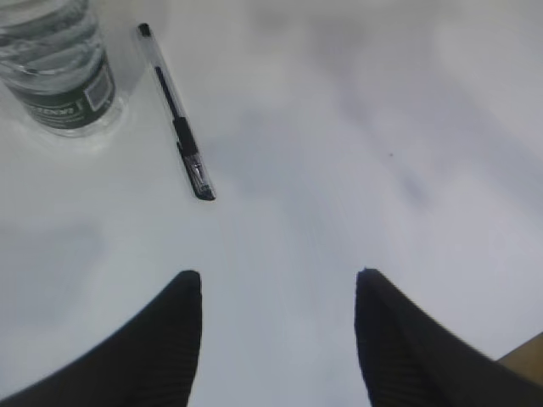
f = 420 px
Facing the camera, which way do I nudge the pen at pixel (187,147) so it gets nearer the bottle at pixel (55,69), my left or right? Right
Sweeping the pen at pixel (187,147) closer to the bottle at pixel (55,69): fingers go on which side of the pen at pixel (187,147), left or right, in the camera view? Right
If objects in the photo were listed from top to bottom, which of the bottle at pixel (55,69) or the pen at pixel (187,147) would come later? The pen
